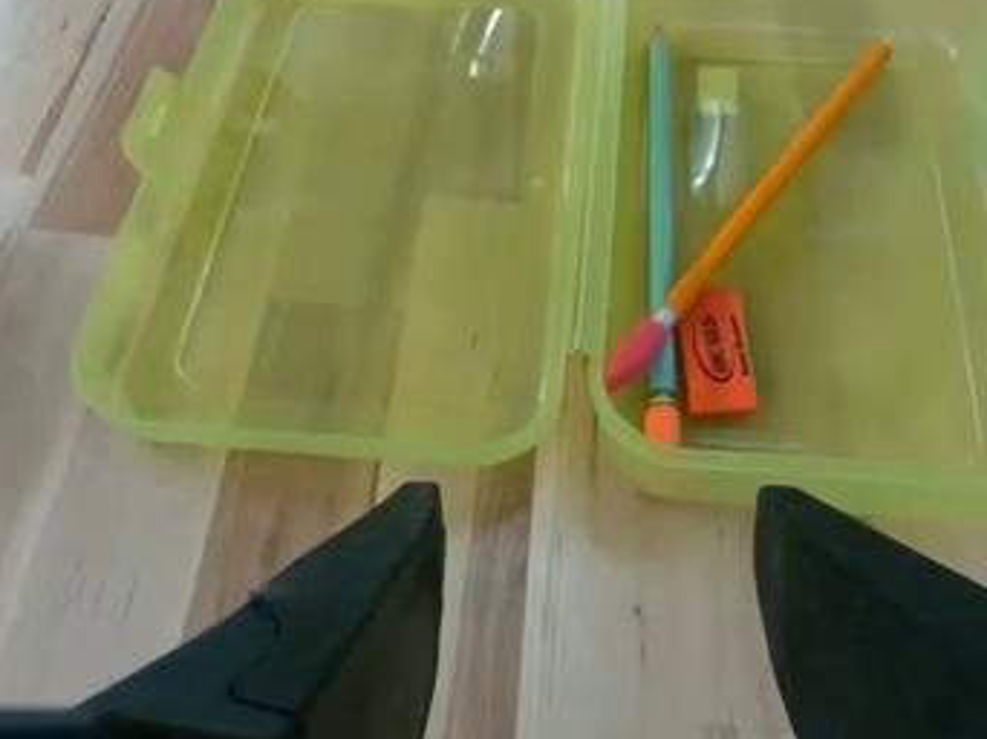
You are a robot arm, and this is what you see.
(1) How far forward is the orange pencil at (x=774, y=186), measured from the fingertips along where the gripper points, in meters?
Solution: 0.222 meters
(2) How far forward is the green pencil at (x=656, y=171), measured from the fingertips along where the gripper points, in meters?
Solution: 0.232 meters
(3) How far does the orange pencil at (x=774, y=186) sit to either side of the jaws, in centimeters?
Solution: right by 7.1 centimeters
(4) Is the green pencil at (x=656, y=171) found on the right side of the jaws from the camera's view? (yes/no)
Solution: yes
